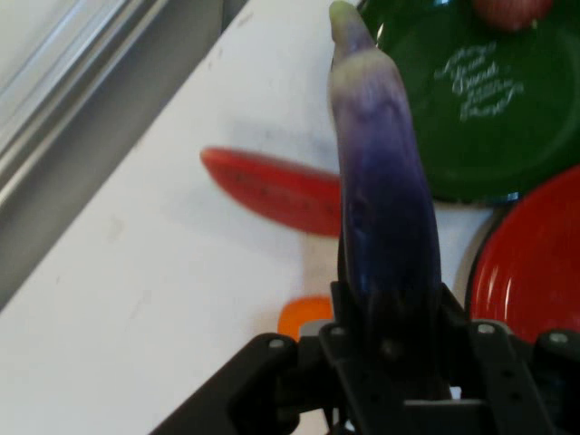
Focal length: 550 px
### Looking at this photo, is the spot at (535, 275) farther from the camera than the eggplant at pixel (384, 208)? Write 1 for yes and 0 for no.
1

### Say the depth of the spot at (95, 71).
The spot at (95, 71) sits 0.583 meters from the camera.

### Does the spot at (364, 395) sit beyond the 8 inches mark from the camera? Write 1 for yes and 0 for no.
0

